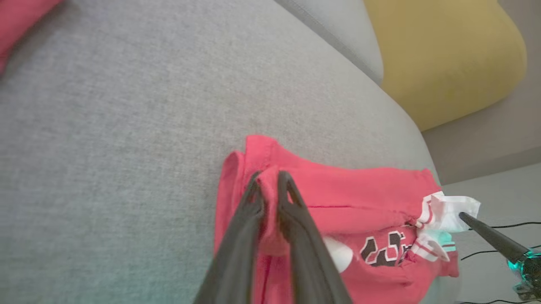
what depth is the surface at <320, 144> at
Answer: The depth is 212 mm.
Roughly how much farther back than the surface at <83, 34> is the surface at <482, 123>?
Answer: Close to 612 mm.
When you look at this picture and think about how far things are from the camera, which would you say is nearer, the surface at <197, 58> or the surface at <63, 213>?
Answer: The surface at <63, 213> is nearer the lens.
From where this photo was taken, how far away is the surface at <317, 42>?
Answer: 311 mm.
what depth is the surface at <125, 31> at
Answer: I'd say 125 mm.
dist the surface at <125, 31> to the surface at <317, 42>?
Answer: ~267 mm
